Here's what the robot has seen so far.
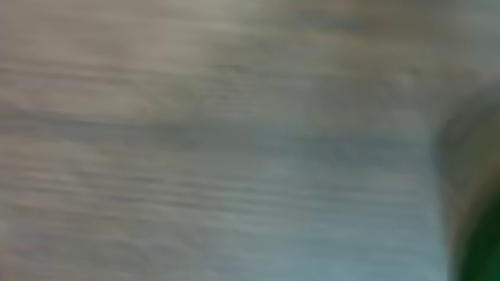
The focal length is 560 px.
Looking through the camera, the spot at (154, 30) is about eighteen centimetres away.
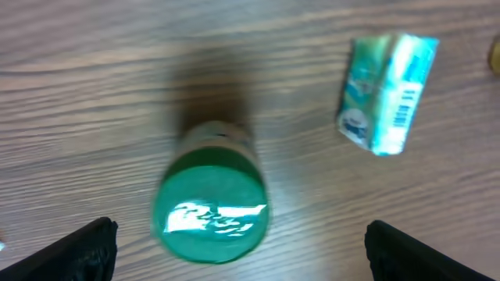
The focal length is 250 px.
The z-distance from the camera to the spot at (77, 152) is twenty centimetres.
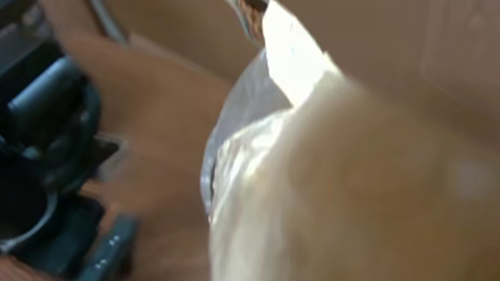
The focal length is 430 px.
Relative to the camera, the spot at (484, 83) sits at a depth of forty-one centimetres.
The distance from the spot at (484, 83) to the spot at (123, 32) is sixty-nine centimetres.
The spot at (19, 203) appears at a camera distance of thirty-one centimetres.
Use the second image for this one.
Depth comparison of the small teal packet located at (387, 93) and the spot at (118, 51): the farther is the spot at (118, 51).
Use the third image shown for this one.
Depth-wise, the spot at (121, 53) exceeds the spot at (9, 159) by fifty-five centimetres.
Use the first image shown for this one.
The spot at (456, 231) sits seventeen centimetres from the camera.
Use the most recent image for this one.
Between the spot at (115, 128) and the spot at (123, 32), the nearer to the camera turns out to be the spot at (115, 128).
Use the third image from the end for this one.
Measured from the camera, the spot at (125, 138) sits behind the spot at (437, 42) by four centimetres.
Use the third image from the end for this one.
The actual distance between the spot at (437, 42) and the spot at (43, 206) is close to fourteen centimetres.
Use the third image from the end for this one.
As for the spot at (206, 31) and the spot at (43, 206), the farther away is the spot at (43, 206).
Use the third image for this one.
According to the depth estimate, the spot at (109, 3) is eighty-three centimetres from the camera.
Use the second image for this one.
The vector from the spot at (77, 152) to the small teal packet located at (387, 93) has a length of twenty-three centimetres.
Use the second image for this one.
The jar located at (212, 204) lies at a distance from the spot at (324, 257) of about twenty centimetres.
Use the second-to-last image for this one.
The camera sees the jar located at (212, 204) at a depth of twelve centimetres.
